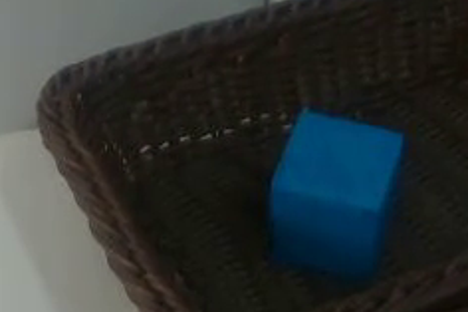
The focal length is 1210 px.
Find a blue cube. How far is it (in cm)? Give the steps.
Location: (334, 181)
Opposite edges: (315, 269), (349, 121)
Size in the image = sqrt((349 - 315)**2 + (269 - 121)**2) = 152 px
Actual size ~ 6.8 cm
Distance = focal length * actual size / size in the image = 1210 * 6.8 / 152 = 54.1 cm
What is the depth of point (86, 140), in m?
0.543
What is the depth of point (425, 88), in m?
0.651
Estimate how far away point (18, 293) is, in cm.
57.3
